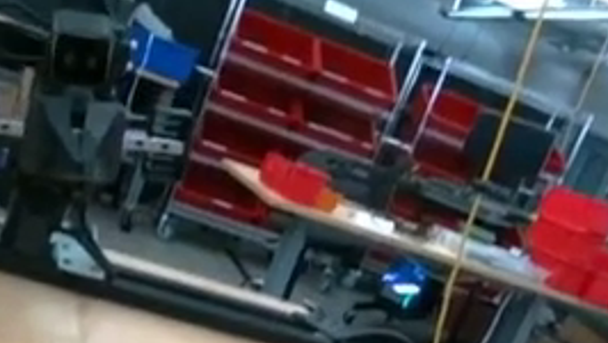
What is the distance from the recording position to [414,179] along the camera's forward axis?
3790mm

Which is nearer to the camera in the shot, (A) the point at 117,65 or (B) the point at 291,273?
(A) the point at 117,65

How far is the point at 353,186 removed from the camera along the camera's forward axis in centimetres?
334.5

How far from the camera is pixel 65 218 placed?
707mm

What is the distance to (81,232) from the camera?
2.395 feet

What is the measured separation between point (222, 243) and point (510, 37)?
2163 mm

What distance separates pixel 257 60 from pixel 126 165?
3384 mm

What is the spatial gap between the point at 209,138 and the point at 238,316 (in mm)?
3118

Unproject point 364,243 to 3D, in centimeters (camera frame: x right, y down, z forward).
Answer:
(20.0, 25.5, 263.0)

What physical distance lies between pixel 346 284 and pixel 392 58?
134.3cm

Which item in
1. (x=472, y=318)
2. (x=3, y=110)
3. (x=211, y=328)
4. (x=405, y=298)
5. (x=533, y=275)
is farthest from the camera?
(x=405, y=298)

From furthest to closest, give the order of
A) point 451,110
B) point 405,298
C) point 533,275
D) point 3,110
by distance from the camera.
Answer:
1. point 451,110
2. point 405,298
3. point 533,275
4. point 3,110

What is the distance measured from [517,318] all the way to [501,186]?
2.644ft

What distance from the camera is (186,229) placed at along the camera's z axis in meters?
3.909

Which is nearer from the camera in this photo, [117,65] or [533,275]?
[117,65]

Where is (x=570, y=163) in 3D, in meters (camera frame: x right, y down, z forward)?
(1.527, -0.025, 4.697)

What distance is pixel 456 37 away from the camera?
4.735m

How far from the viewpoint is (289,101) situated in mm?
3984

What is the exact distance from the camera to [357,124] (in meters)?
4.082

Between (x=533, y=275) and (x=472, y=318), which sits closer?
(x=533, y=275)

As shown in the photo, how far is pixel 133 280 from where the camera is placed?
761 millimetres

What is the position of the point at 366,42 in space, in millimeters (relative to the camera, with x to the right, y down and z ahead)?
(332, -719, 4458)

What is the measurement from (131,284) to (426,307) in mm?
3337
